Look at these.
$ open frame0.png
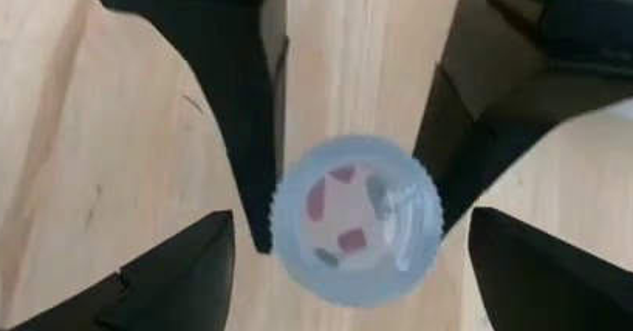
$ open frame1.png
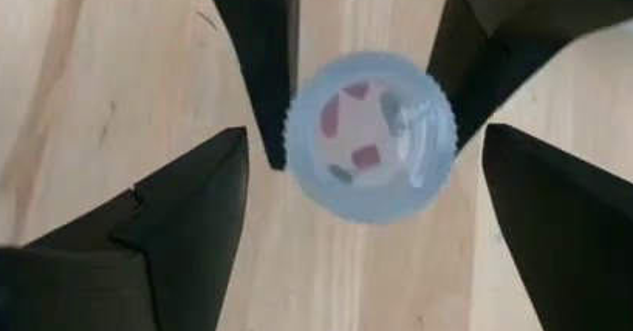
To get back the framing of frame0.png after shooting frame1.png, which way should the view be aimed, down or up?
Up
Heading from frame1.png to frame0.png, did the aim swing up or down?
Up
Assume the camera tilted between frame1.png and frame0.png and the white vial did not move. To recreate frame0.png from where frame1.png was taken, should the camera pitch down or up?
Up
